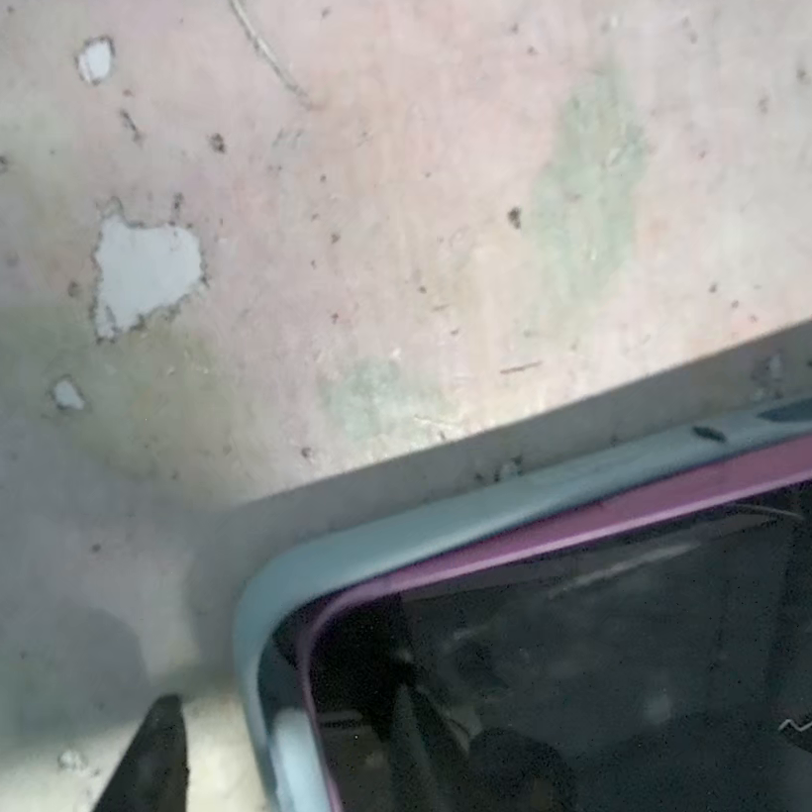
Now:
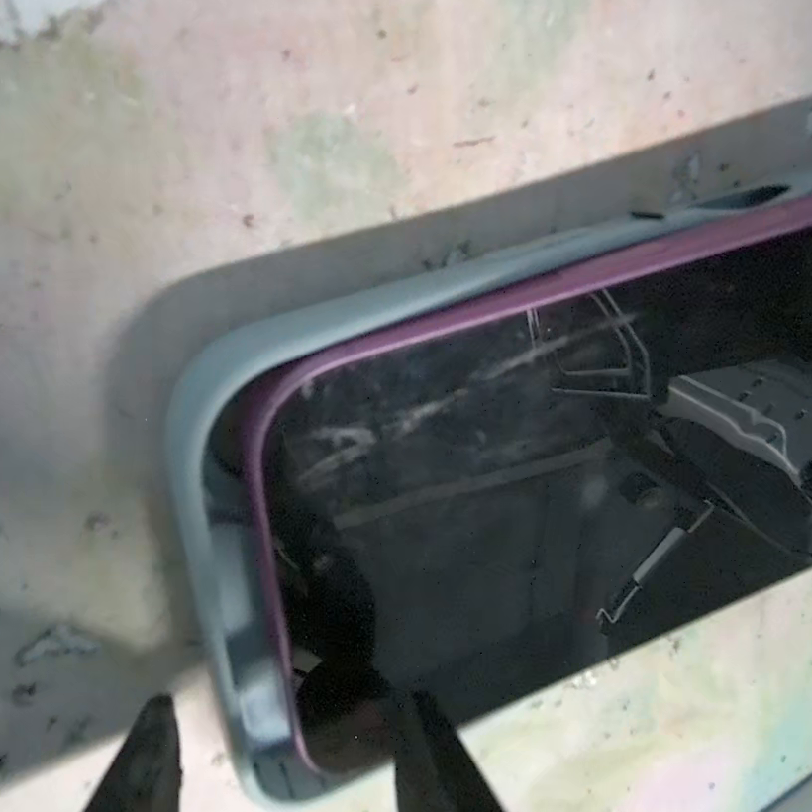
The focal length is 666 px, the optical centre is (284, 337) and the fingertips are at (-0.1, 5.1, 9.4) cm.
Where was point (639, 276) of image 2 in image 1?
[689, 511]
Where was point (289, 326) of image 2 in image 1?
[339, 551]
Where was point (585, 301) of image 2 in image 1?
[634, 530]
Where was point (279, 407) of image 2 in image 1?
[323, 632]
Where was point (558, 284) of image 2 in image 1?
[601, 517]
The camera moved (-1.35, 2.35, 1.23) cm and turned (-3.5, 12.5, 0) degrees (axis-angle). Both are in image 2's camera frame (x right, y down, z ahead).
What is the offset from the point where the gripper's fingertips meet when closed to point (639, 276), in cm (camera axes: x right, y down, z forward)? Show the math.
Same point in image 1: (689, 511)
Lens distortion: small, but non-square pixels can throw off triangulation
Depth by eye ≈ 9.0 cm
Right of the camera = (x - centre x) · depth / focal length = (639 - 284) · 9.0 / 666 = 4.8 cm
Down from the camera = (y - centre y) · depth / focal length = (276 - 337) · 9.0 / 666 = -0.8 cm
From the fingertips = (right, down, depth) - fingertips = (4.8, -0.8, 9.0) - (-0.1, 5.1, 9.4) = (4.9, -5.9, -0.4) cm
Between the fingers? no
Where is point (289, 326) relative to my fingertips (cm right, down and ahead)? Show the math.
Same point in image 1: (339, 551)
Lens distortion: small, but non-square pixels can throw off triangulation
Depth by eye ≈ 8.3 cm
Right of the camera = (x - centre x) · depth / focal length = (289 - 284) · 8.3 / 666 = 0.1 cm
Down from the camera = (y - centre y) · depth / focal length = (326 - 337) · 8.3 / 666 = -0.1 cm
From the fingertips = (right, down, depth) - fingertips = (0.1, -0.1, 8.3) - (-0.1, 5.1, 9.4) = (0.2, -5.2, -1.1) cm
Between the fingers? no
